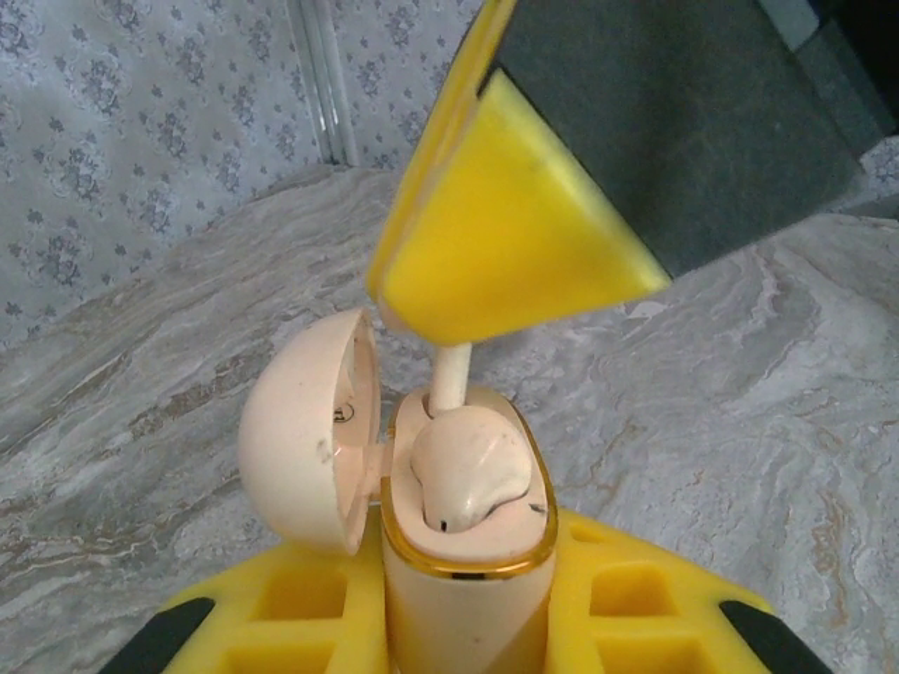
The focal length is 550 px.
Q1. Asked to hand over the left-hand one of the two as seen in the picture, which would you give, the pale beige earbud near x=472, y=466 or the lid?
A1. the lid

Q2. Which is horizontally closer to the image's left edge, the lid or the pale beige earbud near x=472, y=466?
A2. the lid

